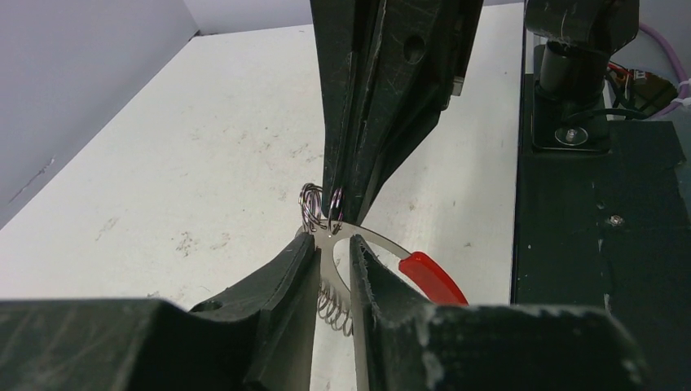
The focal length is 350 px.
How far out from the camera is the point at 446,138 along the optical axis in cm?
41.7

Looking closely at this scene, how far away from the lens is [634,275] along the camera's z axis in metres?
0.273

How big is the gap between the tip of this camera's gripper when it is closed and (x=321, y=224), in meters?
0.014

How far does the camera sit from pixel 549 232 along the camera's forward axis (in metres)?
0.313

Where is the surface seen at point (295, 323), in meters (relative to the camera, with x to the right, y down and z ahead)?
(-0.012, 0.031, 0.088)

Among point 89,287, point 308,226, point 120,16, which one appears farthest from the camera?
point 120,16

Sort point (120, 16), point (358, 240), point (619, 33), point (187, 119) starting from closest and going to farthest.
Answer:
point (358, 240)
point (619, 33)
point (187, 119)
point (120, 16)

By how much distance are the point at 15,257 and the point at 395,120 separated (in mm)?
584

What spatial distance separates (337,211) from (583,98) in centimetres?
36.1

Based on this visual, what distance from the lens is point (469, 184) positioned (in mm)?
369

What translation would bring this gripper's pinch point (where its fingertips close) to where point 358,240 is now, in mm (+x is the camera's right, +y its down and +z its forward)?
(11, -2, -20)

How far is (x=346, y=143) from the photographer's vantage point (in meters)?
0.151

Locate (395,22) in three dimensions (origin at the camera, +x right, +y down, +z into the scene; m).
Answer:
(0.019, -0.064, 0.126)

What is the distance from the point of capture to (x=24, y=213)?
21.15 inches

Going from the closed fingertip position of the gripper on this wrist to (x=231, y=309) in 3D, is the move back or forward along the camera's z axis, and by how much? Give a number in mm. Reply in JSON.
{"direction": "back", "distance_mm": 80}

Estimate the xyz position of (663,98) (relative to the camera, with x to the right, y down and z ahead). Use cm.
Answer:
(34.9, -11.1, 38.0)

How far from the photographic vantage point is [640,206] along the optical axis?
30.6 cm

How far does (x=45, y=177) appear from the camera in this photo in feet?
1.952

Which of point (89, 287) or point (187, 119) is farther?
point (187, 119)

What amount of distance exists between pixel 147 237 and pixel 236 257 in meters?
0.140

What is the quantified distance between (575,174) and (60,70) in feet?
2.608

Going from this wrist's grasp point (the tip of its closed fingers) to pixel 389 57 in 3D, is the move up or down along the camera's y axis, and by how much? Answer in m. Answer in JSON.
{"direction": "up", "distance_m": 0.071}

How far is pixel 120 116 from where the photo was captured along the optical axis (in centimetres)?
65.8

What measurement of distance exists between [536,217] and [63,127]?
0.759 meters

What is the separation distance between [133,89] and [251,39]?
0.887 feet

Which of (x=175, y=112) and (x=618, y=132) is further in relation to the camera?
(x=175, y=112)
